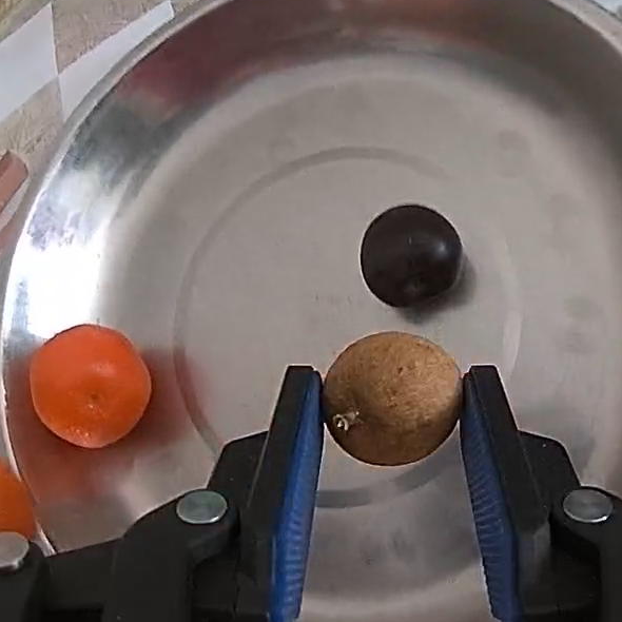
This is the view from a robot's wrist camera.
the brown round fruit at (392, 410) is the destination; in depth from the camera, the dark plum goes closer
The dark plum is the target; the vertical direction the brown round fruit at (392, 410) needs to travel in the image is up.
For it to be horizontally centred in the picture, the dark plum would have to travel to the left.
